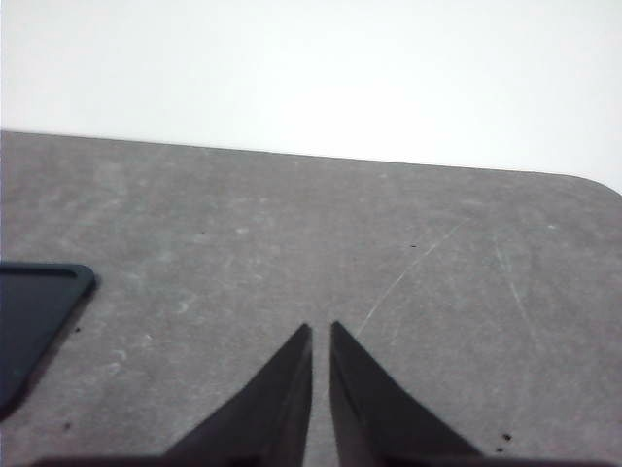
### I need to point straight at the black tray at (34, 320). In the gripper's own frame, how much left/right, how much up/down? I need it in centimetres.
20.5 centimetres left, 10.1 centimetres down.

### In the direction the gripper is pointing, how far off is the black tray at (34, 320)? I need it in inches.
6.6 inches.

